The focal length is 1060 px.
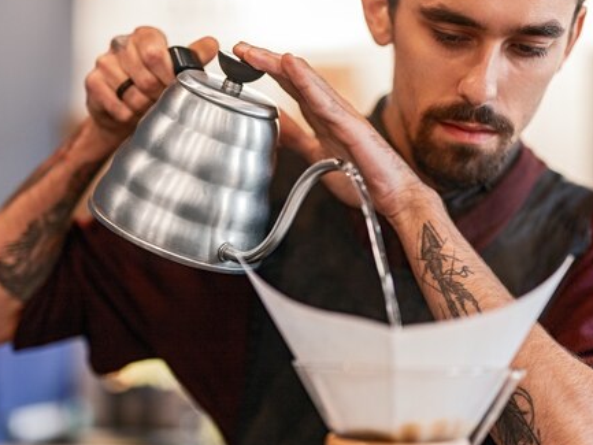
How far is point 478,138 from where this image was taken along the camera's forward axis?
52.0 inches

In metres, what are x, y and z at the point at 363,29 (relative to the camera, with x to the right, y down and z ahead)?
(0.26, -0.74, 4.11)

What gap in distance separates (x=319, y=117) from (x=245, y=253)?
18 centimetres

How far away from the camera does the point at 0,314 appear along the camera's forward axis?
1614 millimetres

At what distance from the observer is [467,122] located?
51.8 inches

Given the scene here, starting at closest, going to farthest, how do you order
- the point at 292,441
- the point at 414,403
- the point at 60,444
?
the point at 414,403, the point at 292,441, the point at 60,444

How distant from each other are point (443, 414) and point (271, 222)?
0.74 m

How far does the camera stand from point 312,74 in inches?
45.6

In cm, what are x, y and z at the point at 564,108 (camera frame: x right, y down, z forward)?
(100, -42, 396)

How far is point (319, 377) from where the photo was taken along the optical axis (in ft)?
2.70

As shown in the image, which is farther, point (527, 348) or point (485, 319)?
point (527, 348)

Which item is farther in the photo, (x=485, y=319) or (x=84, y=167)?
(x=84, y=167)

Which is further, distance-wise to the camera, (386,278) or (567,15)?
(567,15)

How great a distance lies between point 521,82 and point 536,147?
2.72 metres

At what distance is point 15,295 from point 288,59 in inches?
26.3

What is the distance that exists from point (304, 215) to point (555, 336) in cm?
39

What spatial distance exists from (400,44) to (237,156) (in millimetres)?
390

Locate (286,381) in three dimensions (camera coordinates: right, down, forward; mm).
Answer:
(-13, 218, 1458)

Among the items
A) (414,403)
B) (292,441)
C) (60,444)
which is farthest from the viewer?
(60,444)

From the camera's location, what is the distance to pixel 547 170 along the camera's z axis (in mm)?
1547

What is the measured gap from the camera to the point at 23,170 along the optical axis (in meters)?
3.78

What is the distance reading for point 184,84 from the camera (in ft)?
3.73

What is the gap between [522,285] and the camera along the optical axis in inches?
57.2
